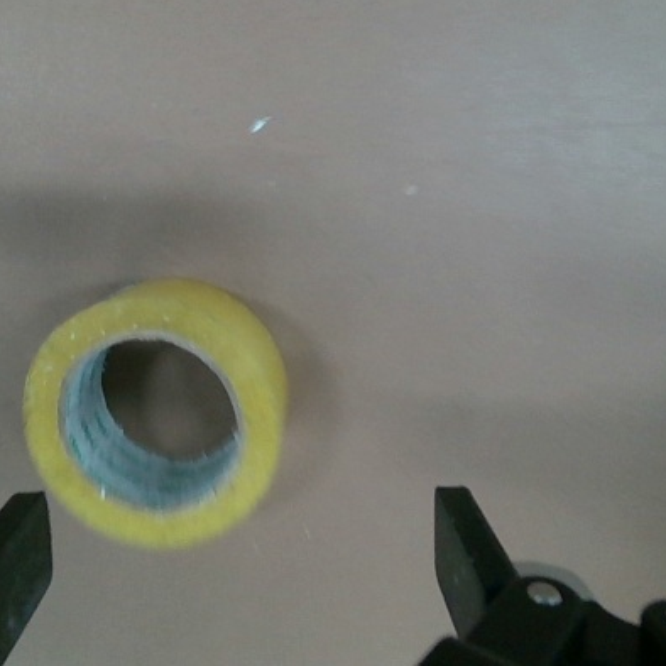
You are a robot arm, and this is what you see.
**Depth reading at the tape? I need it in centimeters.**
Maybe 27.5 cm.

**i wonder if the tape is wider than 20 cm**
Nope.

